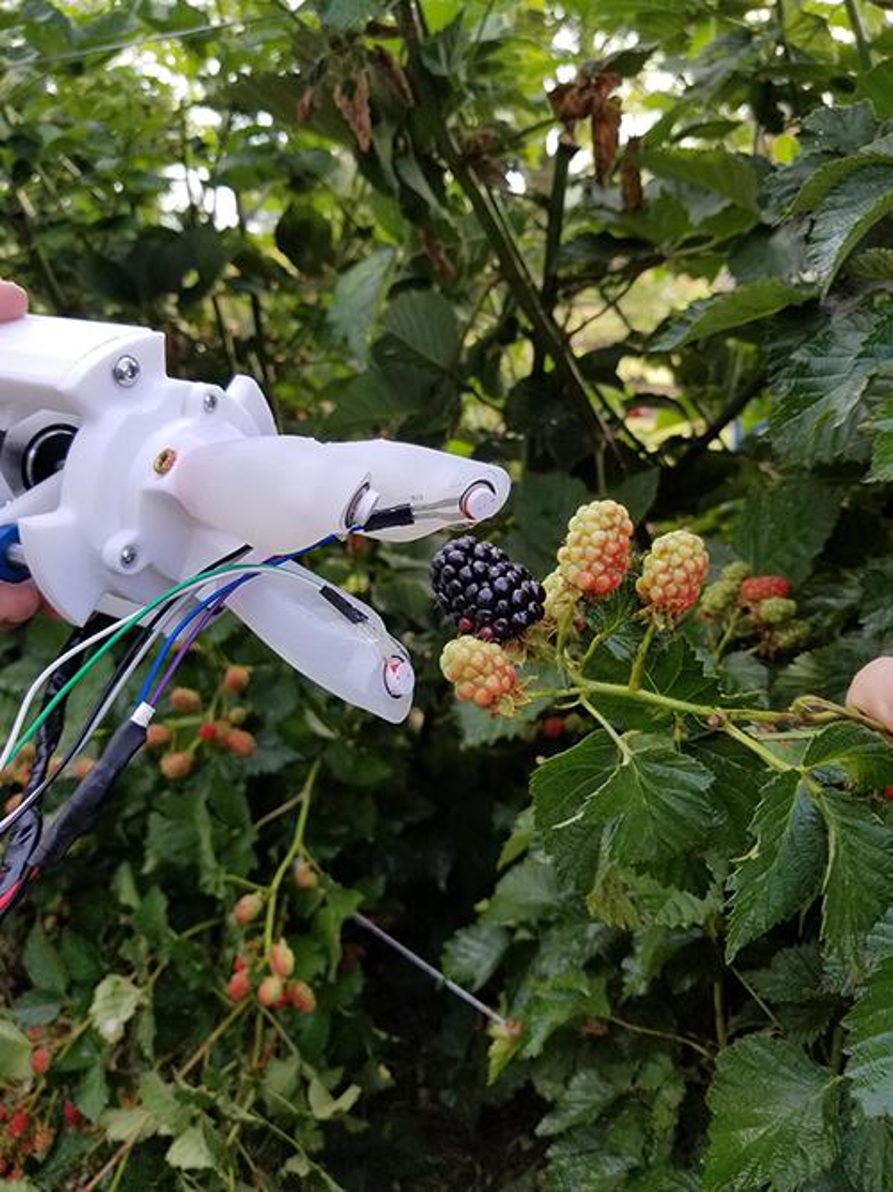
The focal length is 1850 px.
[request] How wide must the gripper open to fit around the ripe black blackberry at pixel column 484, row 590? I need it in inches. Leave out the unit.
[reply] 0.7
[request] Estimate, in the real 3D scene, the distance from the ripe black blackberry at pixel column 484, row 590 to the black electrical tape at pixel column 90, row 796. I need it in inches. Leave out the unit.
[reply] 3.9
